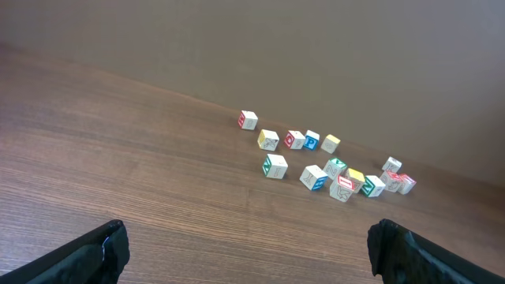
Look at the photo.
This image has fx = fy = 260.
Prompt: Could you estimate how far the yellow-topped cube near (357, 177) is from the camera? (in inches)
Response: 18.6 in

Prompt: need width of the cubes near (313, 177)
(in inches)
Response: 1.7 in

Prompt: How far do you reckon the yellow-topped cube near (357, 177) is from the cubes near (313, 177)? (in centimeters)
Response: 10.0 cm

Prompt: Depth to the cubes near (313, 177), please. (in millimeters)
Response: 432 mm

